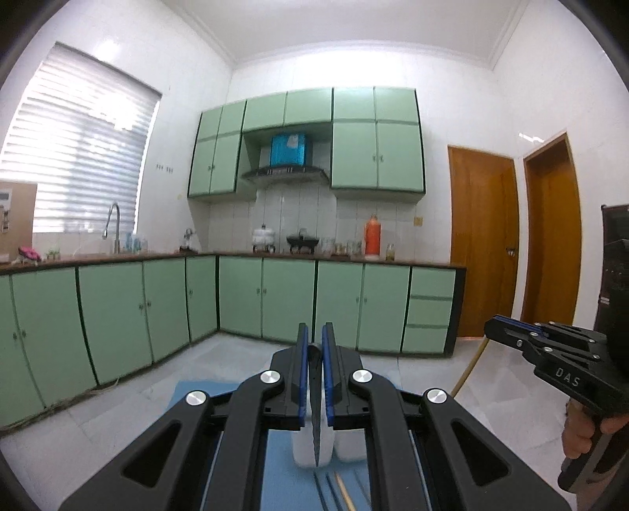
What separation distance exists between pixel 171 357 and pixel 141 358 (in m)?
0.325

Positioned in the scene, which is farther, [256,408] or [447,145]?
[447,145]

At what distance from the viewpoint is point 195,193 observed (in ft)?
7.196

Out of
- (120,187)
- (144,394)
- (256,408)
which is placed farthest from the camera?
(120,187)

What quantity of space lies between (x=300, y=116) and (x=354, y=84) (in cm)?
95.4

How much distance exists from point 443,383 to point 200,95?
361.3 centimetres

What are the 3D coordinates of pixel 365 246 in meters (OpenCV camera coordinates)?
(0.405, -0.176, 1.903)

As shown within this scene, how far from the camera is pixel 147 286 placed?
50.03 inches

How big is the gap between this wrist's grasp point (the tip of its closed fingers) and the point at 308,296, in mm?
1778

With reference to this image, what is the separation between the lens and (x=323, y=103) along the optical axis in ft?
5.969

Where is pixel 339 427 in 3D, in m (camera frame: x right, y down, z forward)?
(0.008, 0.052, 0.066)

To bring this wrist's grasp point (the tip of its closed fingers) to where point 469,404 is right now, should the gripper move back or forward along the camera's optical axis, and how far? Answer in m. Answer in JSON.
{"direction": "forward", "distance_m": 0.929}

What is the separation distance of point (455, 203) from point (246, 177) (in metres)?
2.018

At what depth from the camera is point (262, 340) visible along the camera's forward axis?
6.787ft

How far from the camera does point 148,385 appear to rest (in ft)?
3.586

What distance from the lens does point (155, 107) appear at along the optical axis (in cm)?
150.9

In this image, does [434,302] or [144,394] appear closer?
[144,394]

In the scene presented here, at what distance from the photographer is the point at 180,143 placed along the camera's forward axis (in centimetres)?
197.2

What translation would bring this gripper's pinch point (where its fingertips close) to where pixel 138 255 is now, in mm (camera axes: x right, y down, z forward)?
(-1098, -116, 1081)

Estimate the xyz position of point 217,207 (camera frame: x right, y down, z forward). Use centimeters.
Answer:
(-113.9, -71.4, 261.4)

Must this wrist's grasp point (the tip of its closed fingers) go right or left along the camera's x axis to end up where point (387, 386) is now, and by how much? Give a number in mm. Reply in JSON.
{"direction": "right", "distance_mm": 25}

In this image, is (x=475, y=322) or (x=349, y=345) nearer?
(x=349, y=345)

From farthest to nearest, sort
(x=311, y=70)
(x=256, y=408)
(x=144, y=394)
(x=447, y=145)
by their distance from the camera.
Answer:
1. (x=311, y=70)
2. (x=447, y=145)
3. (x=144, y=394)
4. (x=256, y=408)

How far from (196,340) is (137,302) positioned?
82.9 centimetres

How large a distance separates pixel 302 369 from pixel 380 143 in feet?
6.725

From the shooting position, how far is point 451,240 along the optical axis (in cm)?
208.2

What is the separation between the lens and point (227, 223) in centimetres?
259.6
